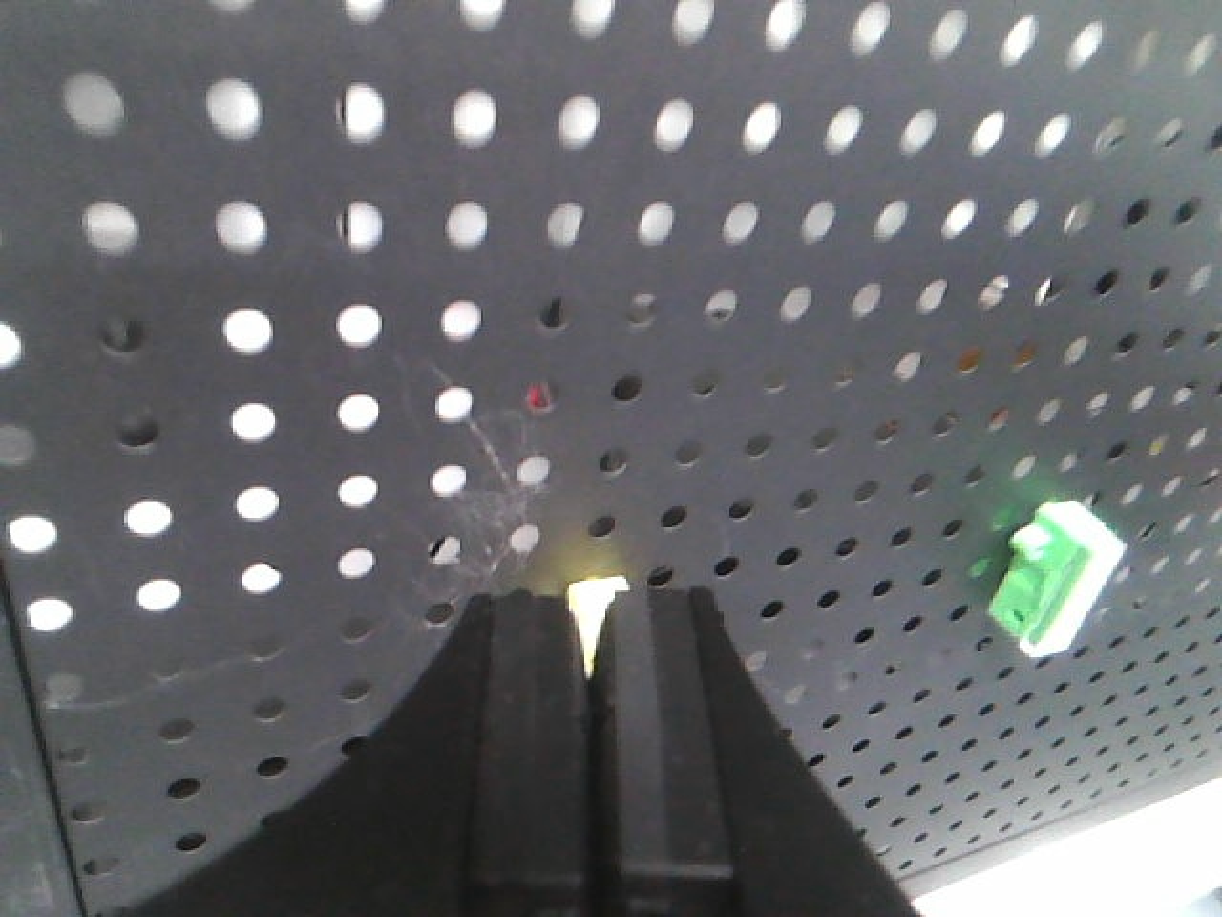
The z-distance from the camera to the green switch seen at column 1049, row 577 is 23.6 centimeters.
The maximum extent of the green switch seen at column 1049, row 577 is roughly 3.9 centimeters.
